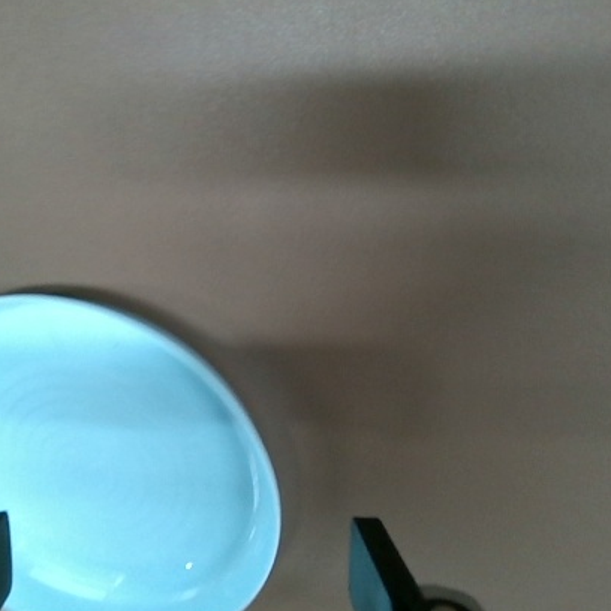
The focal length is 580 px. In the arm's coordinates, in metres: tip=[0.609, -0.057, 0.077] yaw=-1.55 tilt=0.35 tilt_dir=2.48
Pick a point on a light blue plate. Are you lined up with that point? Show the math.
Light blue plate: pixel (56, 411)
Going straight down, the gripper lands at: (229, 417)
Error right in the image ≈ -0.080 m
Error up in the image ≈ -0.015 m
Image right, in the arm's axes = (cos(yaw), sin(yaw)) = (cos(-1.55), sin(-1.55)) = (0.021, -1.000)
Image up, in the arm's axes = (-sin(yaw), cos(yaw)) = (1.000, 0.021)
Move = error right · image right + error up · image up = -0.080 · (0.021, -1.000) + (-0.015) · (1.000, 0.021) = (-0.017, 0.080) m
New position = tip + move = (0.609, -0.057) + (-0.017, 0.080) = (0.592, 0.023) m
Length of the move = √((-0.017)² + 0.080²) = 0.082 m
Lined up (within 0.02 m)? 0.082 ≥ 0.02, so no
